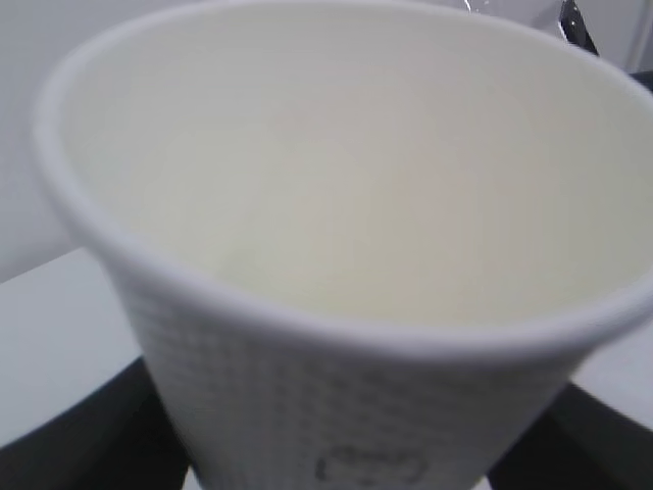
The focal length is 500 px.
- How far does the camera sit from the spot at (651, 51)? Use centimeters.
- Roughly 74.0 cm
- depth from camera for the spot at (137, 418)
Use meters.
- Roughly 0.075 m
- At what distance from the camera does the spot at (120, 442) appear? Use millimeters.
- Roughly 71 mm
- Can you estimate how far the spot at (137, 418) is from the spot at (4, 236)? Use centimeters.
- Roughly 40.5 cm
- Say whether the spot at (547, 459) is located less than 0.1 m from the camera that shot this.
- Yes
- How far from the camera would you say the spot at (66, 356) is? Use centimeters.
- Roughly 33.6 cm
